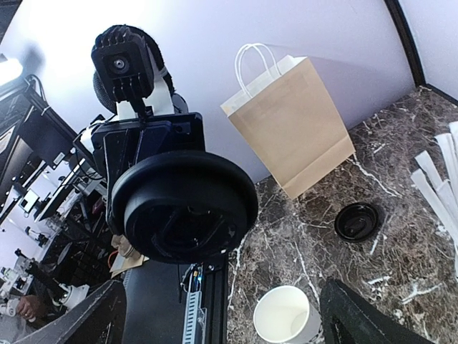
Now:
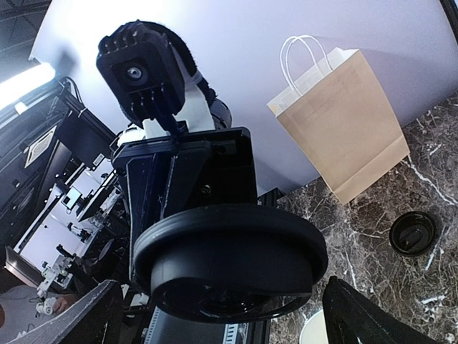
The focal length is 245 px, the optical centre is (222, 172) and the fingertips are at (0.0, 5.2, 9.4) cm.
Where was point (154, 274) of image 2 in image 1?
[128, 207]
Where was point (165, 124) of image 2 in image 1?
[137, 106]
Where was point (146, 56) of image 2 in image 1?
[130, 52]
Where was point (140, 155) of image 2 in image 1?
[115, 130]
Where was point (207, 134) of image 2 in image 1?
[168, 117]
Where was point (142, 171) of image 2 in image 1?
[116, 141]
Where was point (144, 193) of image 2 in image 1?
[119, 157]
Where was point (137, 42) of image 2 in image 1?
[125, 41]
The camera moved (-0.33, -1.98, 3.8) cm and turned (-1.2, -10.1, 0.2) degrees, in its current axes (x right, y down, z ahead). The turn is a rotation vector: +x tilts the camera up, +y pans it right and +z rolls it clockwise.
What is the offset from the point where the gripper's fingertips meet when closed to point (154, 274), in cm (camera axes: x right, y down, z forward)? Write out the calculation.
Same point in image 1: (128, 207)
Lens distortion: too large to triangulate
Depth by eye ≈ 8.9 cm
Right of the camera ≈ -2.7 cm
Down from the camera ≈ 4.1 cm
From the fingertips = (right, down, depth) − fingertips = (-2.7, 4.1, 8.9) − (0.0, 5.2, 9.4) = (-2.7, -1.1, -0.5) cm
If I closed now, would that point be between the fingertips? maybe
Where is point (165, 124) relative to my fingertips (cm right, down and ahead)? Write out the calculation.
Same point in image 1: (137, 106)
Lens distortion: too large to triangulate
Depth by eye ≈ 15.3 cm
Right of the camera = (x − centre x) × depth / focal length = (165 − 222) × 15.3 / 245 = -3.6 cm
Down from the camera = (y − centre y) × depth / focal length = (124 − 172) × 15.3 / 245 = -3.0 cm
From the fingertips = (right, down, depth) − fingertips = (-3.6, -3.0, 15.3) − (0.0, 5.2, 9.4) = (-3.6, -8.2, 5.9) cm
If I closed now, would that point be between the fingertips? no
